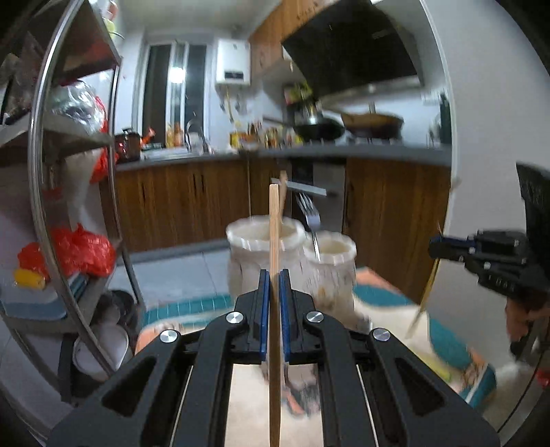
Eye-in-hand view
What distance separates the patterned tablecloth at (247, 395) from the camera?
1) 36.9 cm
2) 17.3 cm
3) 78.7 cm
2
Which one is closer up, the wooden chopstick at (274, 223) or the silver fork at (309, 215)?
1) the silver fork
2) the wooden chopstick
2
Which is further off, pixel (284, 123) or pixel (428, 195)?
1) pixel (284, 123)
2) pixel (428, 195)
1
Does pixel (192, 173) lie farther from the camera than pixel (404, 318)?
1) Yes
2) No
1
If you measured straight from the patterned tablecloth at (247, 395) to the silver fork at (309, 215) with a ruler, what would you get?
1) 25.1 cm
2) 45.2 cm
1
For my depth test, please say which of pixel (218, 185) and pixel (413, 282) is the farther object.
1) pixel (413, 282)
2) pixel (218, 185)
2
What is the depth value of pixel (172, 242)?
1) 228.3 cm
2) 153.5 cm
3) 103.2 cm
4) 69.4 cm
2
